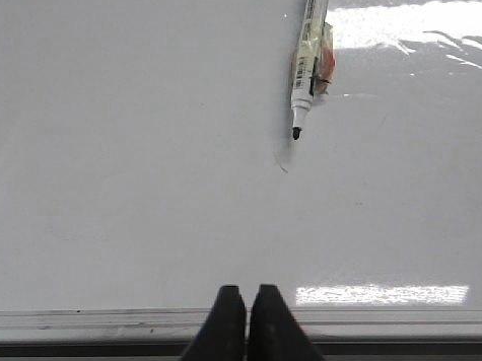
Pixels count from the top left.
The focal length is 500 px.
Looking down the gripper's axis, the fingertips are behind the marker at <310, 45> by 25.2 cm.
The in-plane displacement between the gripper axis and the marker at <310, 45> amounts to 4.6 cm to the right and 3.8 cm up.
